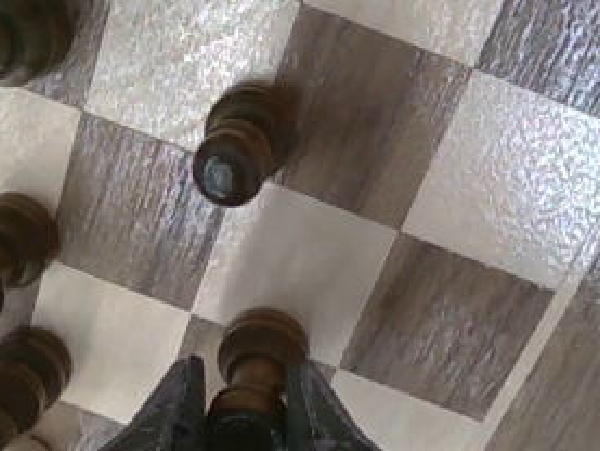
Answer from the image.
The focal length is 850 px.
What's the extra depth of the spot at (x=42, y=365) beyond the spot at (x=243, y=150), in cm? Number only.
3.8
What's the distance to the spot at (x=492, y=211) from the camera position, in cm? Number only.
14.8
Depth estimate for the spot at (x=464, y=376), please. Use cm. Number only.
16.0
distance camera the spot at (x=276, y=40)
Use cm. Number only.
14.1
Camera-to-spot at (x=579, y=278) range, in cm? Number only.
15.1
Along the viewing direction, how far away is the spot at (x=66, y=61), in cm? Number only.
14.7
